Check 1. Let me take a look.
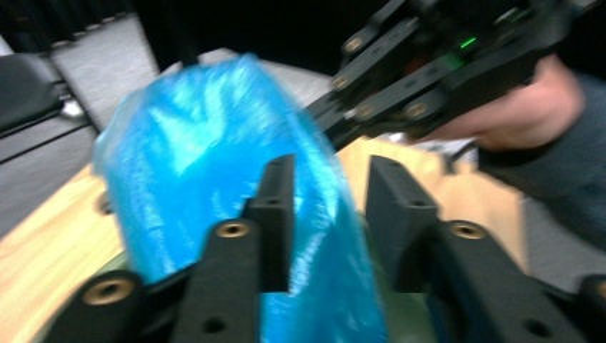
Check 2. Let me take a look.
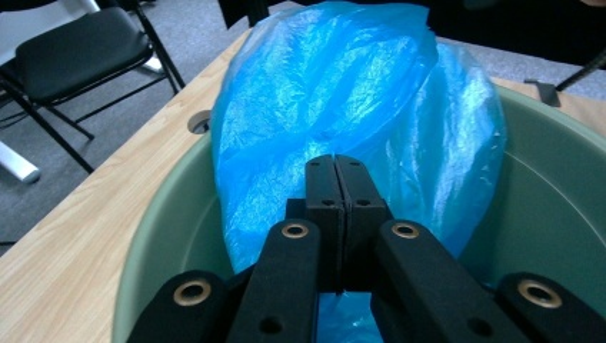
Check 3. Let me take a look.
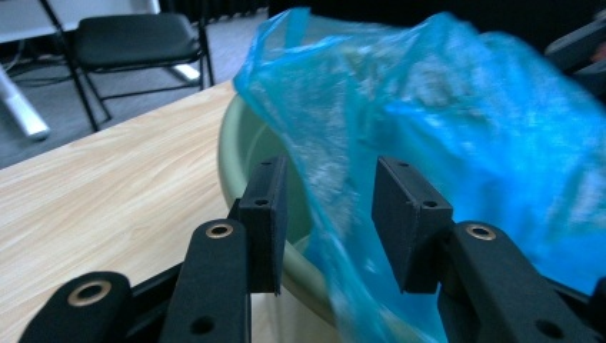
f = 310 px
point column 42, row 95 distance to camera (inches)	59.3
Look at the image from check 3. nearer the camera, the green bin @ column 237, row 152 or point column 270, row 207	point column 270, row 207
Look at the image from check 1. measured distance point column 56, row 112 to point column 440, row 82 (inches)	42.1
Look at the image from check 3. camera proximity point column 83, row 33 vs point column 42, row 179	point column 42, row 179
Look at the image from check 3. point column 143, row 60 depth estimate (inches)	38.4
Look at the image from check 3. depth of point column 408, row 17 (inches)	47.5
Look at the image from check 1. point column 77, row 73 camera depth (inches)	67.3
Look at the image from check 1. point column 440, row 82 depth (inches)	5.2
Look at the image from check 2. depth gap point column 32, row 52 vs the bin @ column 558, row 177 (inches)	32.4
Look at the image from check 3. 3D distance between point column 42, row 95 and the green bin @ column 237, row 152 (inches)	74.2
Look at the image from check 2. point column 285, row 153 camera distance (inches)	4.9
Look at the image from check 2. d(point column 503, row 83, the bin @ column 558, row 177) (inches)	13.6
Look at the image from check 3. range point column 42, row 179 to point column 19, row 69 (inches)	69.6
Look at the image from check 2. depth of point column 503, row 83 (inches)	16.9
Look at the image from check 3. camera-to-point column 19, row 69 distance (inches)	62.6
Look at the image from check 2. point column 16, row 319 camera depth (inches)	12.5
